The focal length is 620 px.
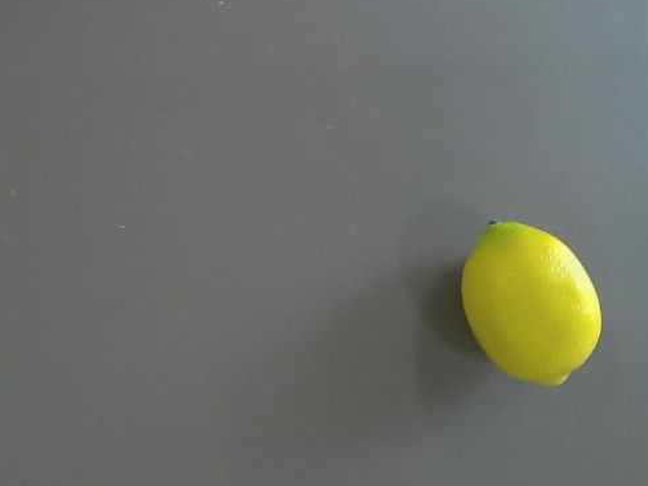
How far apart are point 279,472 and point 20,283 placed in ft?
0.562

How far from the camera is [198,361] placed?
13.07 inches

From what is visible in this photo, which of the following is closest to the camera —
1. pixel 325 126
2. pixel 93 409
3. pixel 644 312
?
pixel 93 409

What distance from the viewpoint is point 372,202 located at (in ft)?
1.179

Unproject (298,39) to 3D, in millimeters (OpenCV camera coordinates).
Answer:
(-15, -117, 356)

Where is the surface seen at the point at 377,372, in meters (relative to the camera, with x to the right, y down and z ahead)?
(0.031, 0.074, 0.353)

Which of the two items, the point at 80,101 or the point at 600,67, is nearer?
the point at 80,101

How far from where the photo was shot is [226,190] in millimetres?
341

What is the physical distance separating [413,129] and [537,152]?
80mm

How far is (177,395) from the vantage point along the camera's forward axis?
1.077 ft

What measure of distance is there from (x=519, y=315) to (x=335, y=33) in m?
0.188

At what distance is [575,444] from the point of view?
1.236 ft

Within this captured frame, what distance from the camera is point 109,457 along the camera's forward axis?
0.319 metres

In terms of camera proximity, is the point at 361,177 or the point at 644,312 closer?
the point at 361,177

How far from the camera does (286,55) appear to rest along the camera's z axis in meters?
0.353

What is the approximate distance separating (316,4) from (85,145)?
15.4cm

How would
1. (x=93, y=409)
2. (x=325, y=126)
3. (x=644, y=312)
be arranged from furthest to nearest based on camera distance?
(x=644, y=312) > (x=325, y=126) > (x=93, y=409)

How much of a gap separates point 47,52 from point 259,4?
4.70 inches

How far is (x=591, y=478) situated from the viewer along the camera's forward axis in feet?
1.237

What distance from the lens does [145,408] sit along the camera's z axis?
32.4 centimetres

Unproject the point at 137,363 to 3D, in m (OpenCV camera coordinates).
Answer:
(-0.100, 0.064, 0.325)

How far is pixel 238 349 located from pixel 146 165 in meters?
0.113
